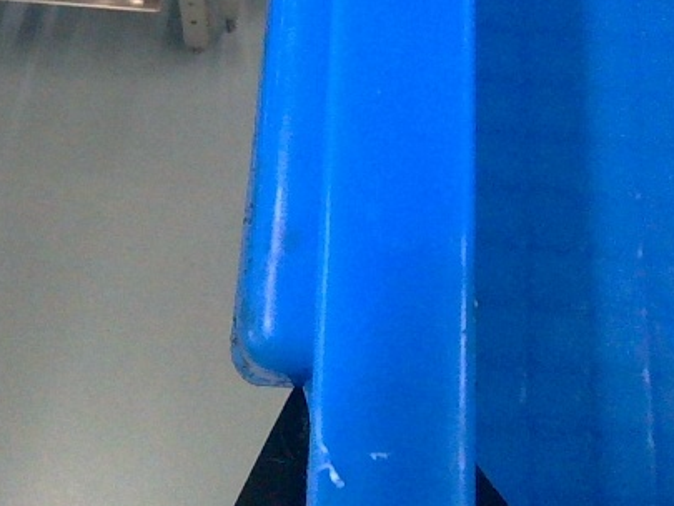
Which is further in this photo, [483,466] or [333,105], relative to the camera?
[483,466]

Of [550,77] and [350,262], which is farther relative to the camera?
[550,77]

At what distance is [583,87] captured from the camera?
0.25m

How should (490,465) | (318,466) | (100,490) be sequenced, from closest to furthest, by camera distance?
(318,466), (490,465), (100,490)

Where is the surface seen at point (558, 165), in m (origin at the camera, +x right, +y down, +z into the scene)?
(0.078, -0.031, 0.244)

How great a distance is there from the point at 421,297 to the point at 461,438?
14mm

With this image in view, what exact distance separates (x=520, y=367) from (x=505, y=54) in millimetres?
114

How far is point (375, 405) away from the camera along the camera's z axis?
6.4 cm

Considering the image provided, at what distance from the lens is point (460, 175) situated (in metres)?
0.07

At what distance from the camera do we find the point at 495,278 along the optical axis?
0.24 meters

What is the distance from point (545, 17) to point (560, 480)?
165 mm

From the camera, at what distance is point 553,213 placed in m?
0.24

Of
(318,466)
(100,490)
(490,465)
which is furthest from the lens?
(100,490)

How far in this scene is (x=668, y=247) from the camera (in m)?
0.24

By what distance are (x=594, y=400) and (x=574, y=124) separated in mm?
98

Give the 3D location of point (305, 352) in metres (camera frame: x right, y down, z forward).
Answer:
(-0.003, 0.010, 0.068)

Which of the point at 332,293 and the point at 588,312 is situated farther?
the point at 588,312

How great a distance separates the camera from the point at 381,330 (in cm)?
6.6

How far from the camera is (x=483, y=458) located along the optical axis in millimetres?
217

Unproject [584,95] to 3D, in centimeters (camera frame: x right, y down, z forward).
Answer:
(9.0, -5.8, 25.1)

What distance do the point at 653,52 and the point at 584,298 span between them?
0.329 feet

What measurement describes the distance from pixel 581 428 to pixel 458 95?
179 millimetres

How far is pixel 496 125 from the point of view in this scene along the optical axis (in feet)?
0.81
